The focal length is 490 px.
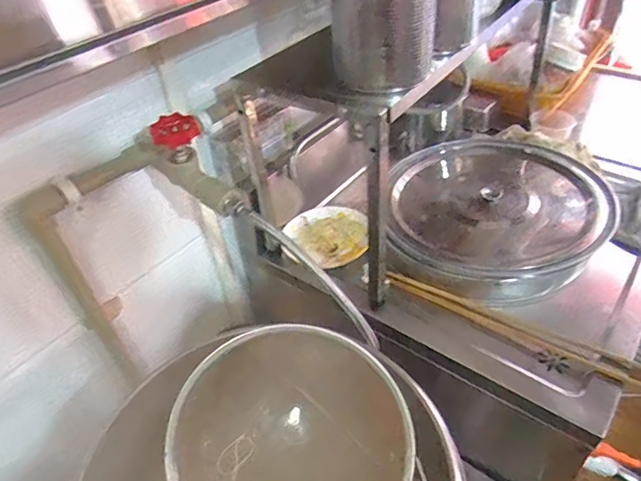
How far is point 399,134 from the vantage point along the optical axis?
1127 mm

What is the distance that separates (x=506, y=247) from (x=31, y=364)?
2.507 ft

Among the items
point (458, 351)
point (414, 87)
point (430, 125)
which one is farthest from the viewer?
point (430, 125)

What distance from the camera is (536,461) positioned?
808 millimetres

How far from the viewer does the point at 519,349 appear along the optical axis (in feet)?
2.429

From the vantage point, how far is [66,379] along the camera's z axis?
76.0cm

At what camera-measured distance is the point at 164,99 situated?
0.709 metres

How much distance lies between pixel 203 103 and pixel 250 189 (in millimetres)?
162

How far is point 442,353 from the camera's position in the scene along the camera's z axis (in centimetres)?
75.8

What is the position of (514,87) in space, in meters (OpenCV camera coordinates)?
(0.442, -0.349, 1.129)

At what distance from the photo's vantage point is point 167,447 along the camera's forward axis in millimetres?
477

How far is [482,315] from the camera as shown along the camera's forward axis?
0.771 m

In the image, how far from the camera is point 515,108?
46.44 inches

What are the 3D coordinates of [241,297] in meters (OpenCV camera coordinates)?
(-0.162, 0.117, 1.014)

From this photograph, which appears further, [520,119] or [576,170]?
[520,119]

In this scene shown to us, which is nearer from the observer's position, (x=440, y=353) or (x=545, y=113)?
(x=440, y=353)

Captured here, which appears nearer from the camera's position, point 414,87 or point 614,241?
point 414,87

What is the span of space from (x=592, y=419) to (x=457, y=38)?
0.551 meters

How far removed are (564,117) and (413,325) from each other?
0.684 meters

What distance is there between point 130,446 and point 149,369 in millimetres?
206

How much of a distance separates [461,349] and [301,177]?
79.1cm

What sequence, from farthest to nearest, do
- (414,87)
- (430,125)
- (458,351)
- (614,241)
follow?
(430,125), (614,241), (458,351), (414,87)

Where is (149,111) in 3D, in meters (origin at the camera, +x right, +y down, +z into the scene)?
(-0.240, -0.180, 0.693)
